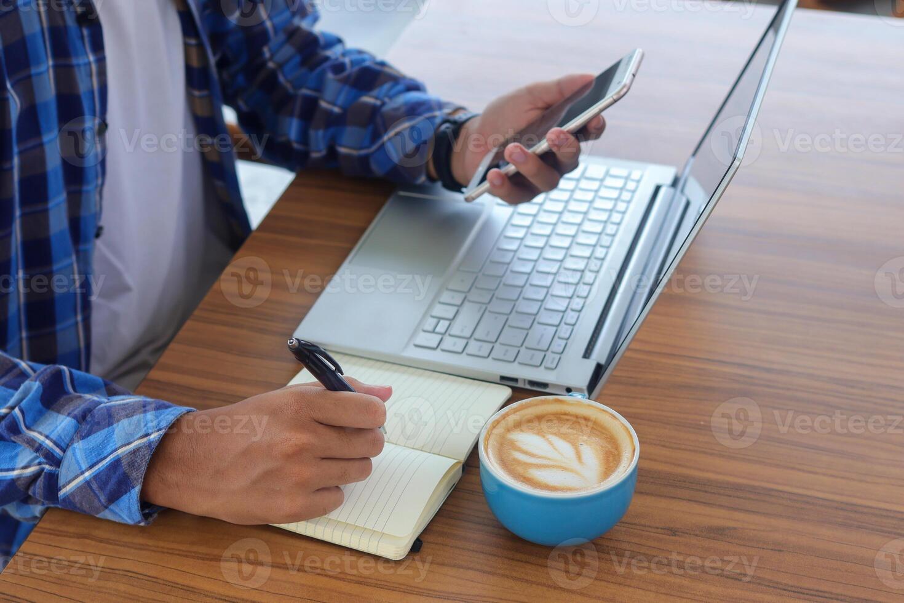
how long is the smartphone at 563,119 actually, not in the image
Report lengths in centimeters. Leave out the unit.
16.0
What's the as-the-crow-flies distance from the laptop keyboard at 535,274 to the smartphone at 563,119? Report lengths in centimeters. Leave out the unit.
11.6
